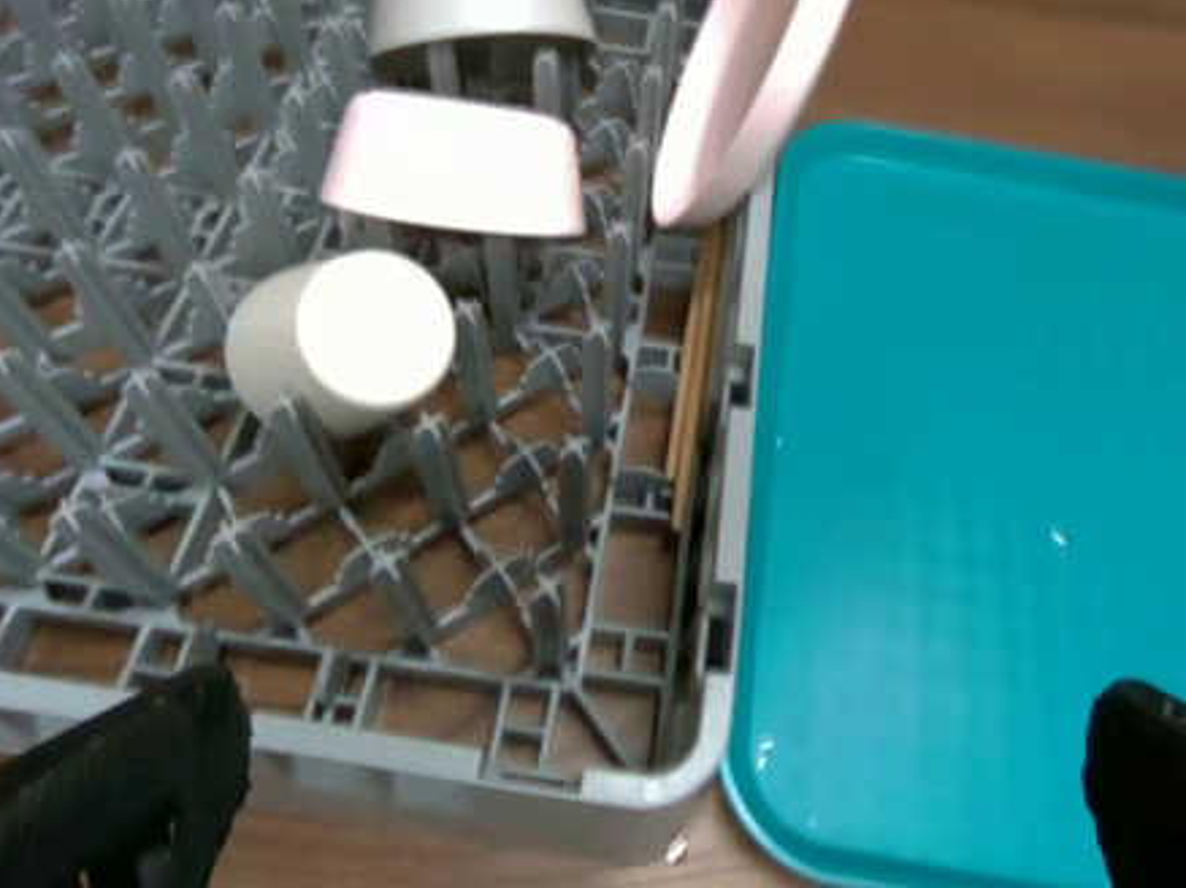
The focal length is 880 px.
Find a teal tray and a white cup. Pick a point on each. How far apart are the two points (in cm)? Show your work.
Teal tray: at (1062, 518), depth ≈ 41.6 cm
White cup: at (339, 334), depth ≈ 30.2 cm
Difference across the image ≈ 30.9 cm
Depth difference = 41.6 − 30.2 = 11.4 cm
Total distance = √(difference across the image² + depth difference²) = √(30.9² + 11.4²) = 32.9 cm
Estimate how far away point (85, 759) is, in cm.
7.0
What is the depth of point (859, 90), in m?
0.571
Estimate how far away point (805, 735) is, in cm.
35.2
